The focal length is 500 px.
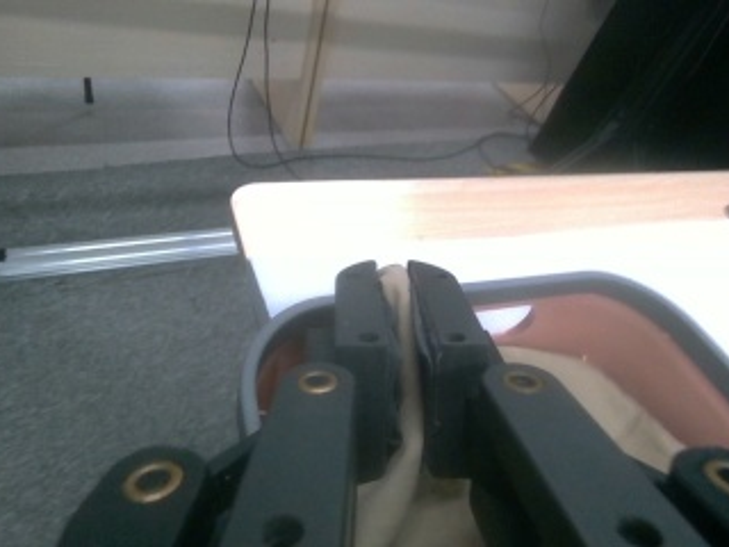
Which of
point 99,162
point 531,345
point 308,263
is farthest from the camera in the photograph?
point 99,162

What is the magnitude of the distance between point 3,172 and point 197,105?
0.590m

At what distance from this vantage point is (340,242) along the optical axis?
1.181 feet

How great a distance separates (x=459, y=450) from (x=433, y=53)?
1.610 meters

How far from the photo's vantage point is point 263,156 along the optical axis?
1.474m

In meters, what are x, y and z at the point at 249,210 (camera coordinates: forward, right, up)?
(0.361, -0.085, 0.046)

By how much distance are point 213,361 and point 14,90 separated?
1.078 m

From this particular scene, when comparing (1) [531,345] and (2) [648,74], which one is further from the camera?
(2) [648,74]

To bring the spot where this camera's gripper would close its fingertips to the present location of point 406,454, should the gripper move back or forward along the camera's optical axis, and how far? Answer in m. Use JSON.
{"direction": "back", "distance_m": 0.027}

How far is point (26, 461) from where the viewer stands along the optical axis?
0.763 meters

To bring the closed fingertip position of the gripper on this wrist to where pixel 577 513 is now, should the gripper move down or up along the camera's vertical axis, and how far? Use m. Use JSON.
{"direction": "down", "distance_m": 0.016}

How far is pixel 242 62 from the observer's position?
1.251m

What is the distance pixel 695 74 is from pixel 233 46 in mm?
1249

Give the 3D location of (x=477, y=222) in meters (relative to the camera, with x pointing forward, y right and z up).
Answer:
(0.421, 0.094, 0.043)

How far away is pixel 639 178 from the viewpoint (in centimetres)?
55.6

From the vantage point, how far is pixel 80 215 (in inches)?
44.79

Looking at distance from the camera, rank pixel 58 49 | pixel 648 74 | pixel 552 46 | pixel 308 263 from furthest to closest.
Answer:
pixel 552 46
pixel 648 74
pixel 58 49
pixel 308 263

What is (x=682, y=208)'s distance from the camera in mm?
534

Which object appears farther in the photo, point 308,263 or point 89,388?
point 89,388

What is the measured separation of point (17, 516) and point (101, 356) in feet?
0.956

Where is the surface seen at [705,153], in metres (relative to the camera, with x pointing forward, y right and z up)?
(1.394, 0.939, 0.330)

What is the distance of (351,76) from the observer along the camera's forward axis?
146.8cm

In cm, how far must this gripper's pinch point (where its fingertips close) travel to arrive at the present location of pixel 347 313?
2.6

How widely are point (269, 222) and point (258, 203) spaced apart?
22 millimetres

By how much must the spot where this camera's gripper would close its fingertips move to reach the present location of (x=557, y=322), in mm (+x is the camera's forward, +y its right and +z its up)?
(120, 85, -15)

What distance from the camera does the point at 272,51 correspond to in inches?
50.85

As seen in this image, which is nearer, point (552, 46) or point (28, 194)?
point (28, 194)
